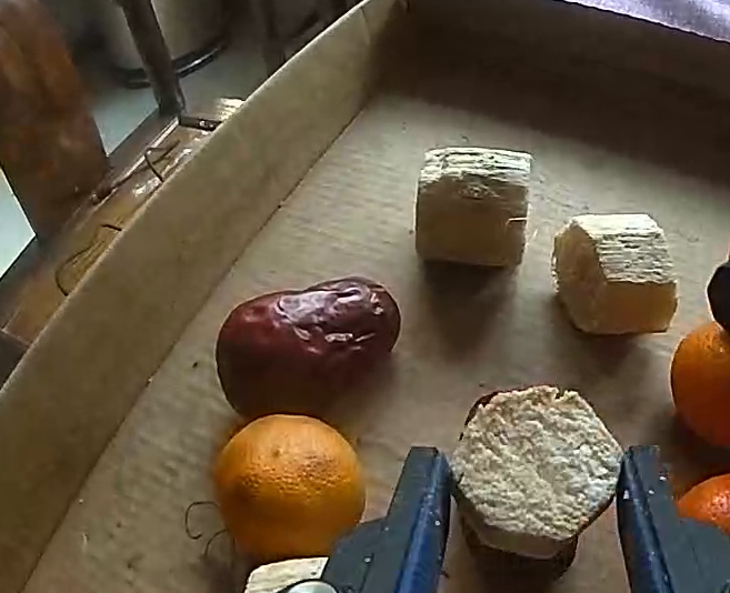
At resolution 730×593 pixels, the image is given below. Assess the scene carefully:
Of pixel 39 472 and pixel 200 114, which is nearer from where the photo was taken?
pixel 39 472

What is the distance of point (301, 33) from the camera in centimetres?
155.1

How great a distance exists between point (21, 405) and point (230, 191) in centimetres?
9.1

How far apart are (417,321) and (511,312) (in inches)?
1.05

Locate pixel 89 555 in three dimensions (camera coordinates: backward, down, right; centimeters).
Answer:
(-15.8, 6.5, -7.4)

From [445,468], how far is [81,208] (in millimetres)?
664

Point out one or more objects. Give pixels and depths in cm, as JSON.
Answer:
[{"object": "pale block", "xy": [533, 473], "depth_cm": 11.1}]

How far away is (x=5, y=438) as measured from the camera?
145 mm

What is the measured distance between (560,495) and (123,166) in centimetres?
70.5

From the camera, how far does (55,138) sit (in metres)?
0.630

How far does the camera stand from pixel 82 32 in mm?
1835

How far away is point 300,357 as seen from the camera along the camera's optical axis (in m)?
0.156

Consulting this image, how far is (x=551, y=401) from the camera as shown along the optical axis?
4.61 inches

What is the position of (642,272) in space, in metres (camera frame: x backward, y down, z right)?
(-0.160, -0.006, 0.069)

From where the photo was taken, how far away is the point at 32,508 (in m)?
0.155

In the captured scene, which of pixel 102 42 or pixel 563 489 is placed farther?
pixel 102 42

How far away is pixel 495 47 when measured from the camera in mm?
254

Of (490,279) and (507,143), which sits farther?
(507,143)
